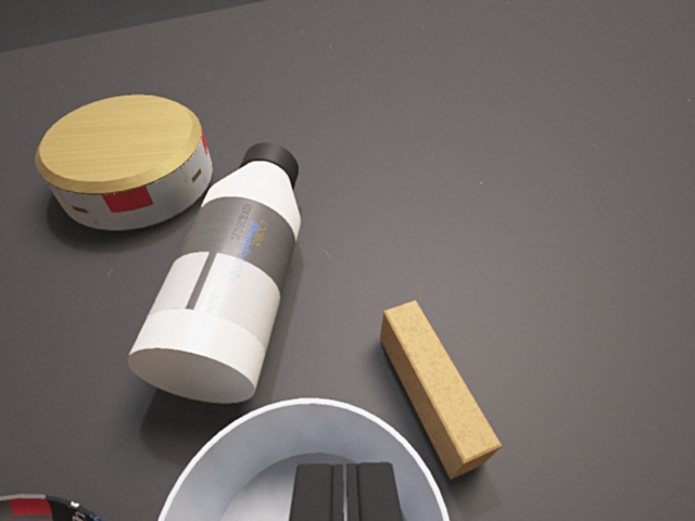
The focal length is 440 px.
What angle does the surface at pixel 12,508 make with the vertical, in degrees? About 31 degrees.
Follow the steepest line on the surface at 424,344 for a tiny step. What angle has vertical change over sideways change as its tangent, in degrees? About 0 degrees.
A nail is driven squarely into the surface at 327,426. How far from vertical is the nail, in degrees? About 87 degrees.
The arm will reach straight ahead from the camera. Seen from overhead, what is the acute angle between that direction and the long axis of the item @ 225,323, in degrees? About 7 degrees.
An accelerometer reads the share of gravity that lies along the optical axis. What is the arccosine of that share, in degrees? About 39 degrees.
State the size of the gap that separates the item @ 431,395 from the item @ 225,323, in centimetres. About 4 cm.
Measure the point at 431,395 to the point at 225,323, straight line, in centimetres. About 8 cm.
